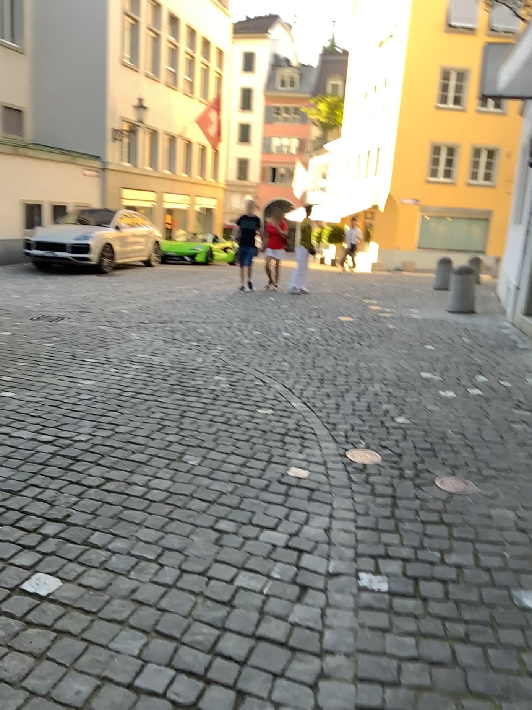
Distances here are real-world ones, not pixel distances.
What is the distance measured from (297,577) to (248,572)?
0.18 metres

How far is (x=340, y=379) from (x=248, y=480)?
2.06 meters

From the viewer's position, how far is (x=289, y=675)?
5.72 ft

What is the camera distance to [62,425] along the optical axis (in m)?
3.42

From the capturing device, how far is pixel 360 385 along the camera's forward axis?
470cm

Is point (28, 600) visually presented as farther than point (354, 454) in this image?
No

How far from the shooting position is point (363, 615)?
2025 millimetres

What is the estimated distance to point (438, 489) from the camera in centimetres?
294

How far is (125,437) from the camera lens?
3341 millimetres

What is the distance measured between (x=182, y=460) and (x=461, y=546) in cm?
139

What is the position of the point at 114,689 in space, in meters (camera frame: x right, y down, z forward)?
(-0.40, 0.89, 1.62)

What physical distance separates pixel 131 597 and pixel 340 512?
1053 mm

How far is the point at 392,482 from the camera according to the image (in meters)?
3.01

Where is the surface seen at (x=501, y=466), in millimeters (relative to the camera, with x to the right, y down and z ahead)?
(1227, 579, 3191)

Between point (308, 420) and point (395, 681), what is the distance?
2.22m

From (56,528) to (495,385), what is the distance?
11.6 feet

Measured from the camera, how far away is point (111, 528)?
239cm

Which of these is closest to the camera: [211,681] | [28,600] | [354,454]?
[211,681]

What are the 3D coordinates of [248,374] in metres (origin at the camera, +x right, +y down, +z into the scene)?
(-0.14, 0.16, 4.90)

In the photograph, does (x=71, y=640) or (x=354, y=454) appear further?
(x=354, y=454)

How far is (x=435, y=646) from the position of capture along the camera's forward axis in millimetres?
1875

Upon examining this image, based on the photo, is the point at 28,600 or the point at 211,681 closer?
the point at 211,681

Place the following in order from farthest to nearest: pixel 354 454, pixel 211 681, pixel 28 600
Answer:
pixel 354 454
pixel 28 600
pixel 211 681
